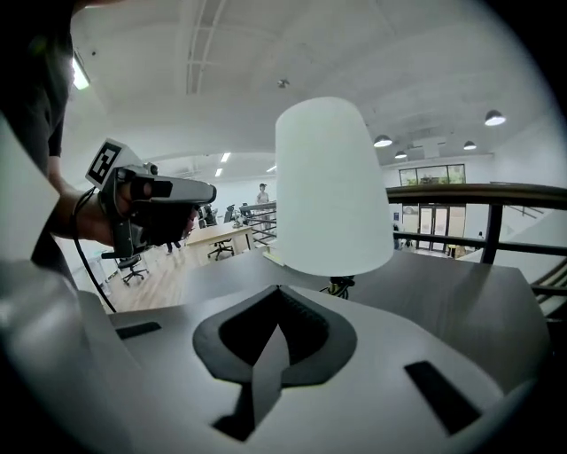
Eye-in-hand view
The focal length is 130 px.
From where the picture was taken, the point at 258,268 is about 59.1 cm away.
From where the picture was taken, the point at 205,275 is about 56.6 cm away.
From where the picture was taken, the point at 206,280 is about 51.7 cm away.
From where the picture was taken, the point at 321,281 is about 43.5 cm away.
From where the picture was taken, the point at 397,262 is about 43.0 cm away.
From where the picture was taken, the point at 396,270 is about 38.9 cm away.
